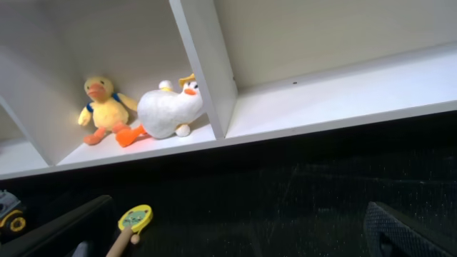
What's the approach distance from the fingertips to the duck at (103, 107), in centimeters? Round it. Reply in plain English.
The forward distance from the fingertips along the approach axis to the duck at (103, 107) is 34 cm.
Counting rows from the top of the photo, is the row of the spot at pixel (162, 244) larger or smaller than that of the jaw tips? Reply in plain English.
The row number is larger for the spot at pixel (162, 244).
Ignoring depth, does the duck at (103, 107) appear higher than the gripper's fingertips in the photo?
Yes.
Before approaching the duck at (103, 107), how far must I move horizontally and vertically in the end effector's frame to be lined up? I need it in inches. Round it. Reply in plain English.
To center the duck at (103, 107) on the tool axis, the gripper moves 10 in left and 4 in down.
